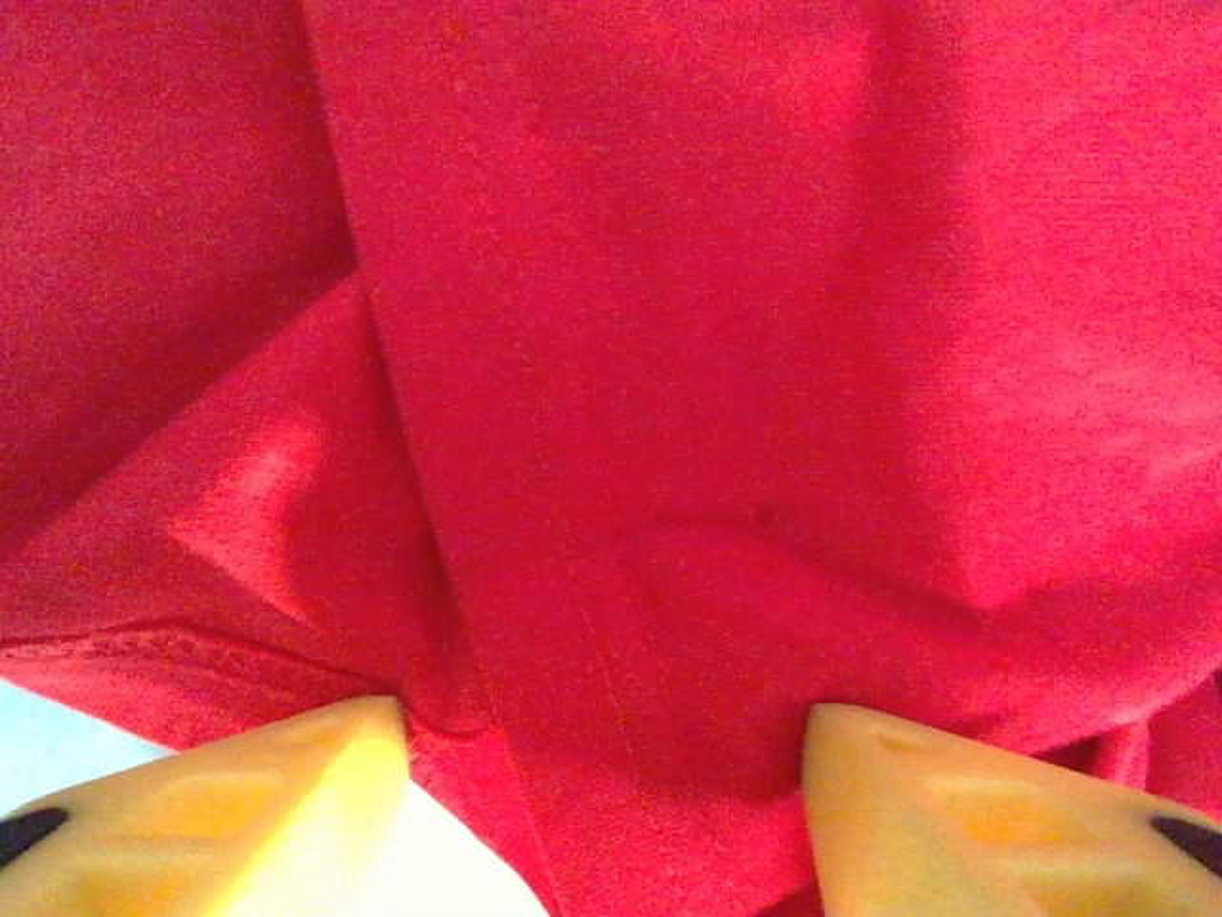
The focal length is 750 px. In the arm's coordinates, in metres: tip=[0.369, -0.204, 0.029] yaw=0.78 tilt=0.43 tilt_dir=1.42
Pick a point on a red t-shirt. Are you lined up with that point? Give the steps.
Red t-shirt: at (621, 383)
Going straight down, the gripper lands at: (604, 739)
Offset right in the picture ≈ 0.000 m
Offset up in the picture ≈ 0.045 m
Picture right, in the arm's axes = (cos(yaw), sin(yaw)) = (cos(0.78), sin(0.78)) = (0.711, 0.703)
Picture up, in the arm's axes = (-sin(yaw), cos(yaw)) = (-0.703, 0.711)
Move = offset right × picture right + offset up × picture up = 0.000 × (0.711, 0.703) + 0.045 × (-0.703, 0.711) = (-0.032, 0.032) m
New position = tip + move = (0.369, -0.204) + (-0.032, 0.032) = (0.337, -0.172) m
Distance to move = √((-0.032)² + 0.032²) = 0.045 m
Lined up (within 0.02 m)? 0.045 ≥ 0.02, so no
